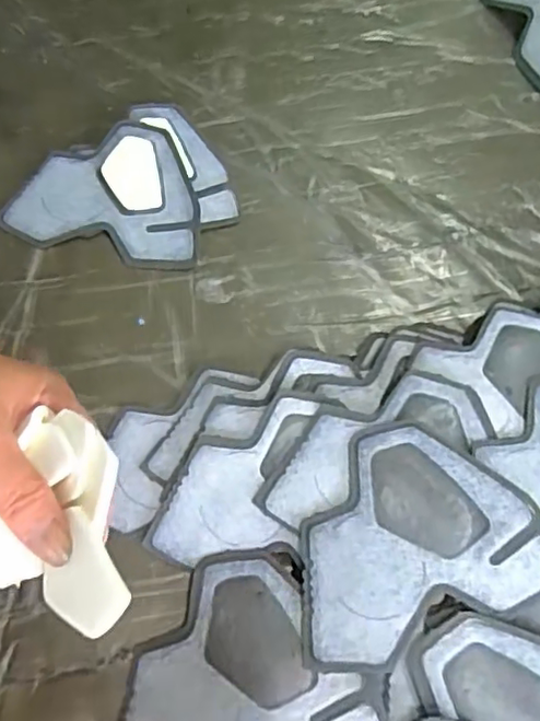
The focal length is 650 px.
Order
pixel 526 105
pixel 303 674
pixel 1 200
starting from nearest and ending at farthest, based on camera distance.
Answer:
pixel 303 674
pixel 1 200
pixel 526 105

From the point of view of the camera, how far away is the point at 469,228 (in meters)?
0.43

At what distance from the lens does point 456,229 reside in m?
0.42

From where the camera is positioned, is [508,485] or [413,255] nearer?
[508,485]

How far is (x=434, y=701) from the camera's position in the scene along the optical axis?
0.33 m

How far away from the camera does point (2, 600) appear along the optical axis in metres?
0.33

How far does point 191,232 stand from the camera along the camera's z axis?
0.40 m

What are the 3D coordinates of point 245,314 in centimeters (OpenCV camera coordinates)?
(-1.6, -3.0, 39.6)

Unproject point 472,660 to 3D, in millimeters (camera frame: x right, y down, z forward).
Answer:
(89, 133, 333)

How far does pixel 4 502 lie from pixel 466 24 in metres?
0.46

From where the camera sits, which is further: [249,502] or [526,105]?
[526,105]

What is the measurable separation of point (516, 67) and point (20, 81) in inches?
14.10

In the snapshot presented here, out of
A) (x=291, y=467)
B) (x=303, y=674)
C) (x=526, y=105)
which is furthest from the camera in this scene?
(x=526, y=105)

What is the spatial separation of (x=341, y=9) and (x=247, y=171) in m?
0.17

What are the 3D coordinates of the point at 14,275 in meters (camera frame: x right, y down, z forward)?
(-0.159, -0.054, 0.383)

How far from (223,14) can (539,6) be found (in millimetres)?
225

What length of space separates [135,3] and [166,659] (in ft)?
1.42

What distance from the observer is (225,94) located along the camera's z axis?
441mm

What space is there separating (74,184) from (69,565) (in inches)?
9.60

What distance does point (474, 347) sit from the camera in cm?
37.8

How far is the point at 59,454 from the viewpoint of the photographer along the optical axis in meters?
0.28

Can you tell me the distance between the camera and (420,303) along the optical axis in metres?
0.41

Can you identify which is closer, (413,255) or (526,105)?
(413,255)
